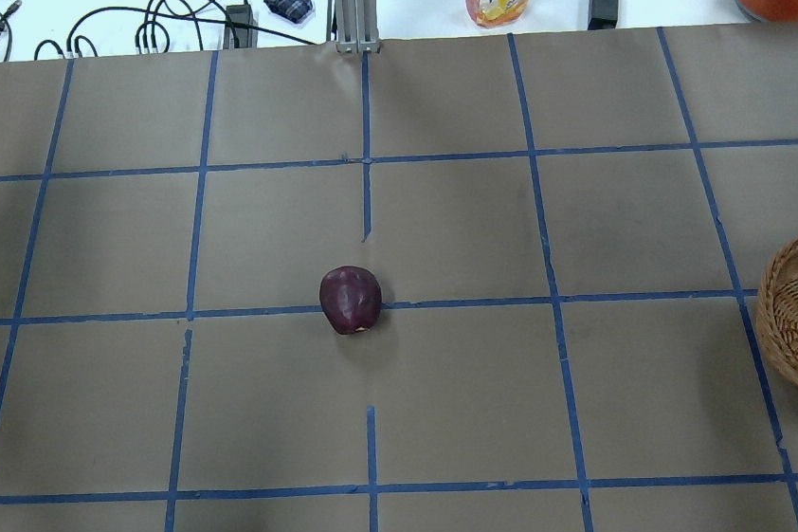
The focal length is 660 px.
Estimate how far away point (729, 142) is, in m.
0.956
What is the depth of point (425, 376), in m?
0.839
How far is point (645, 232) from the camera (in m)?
0.906
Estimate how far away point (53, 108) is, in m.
1.054
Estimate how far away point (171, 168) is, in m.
0.997
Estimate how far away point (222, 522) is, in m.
0.780
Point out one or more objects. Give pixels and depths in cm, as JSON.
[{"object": "dark red apple", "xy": [350, 297], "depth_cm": 81.6}, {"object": "aluminium frame post", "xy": [356, 28], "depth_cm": 102.3}, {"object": "orange drink bottle", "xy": [489, 1], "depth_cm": 113.8}, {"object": "dark blue checkered pouch", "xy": [285, 3], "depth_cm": 120.8}]
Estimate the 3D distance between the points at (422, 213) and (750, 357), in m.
0.460
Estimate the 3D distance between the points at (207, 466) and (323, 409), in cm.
15.7
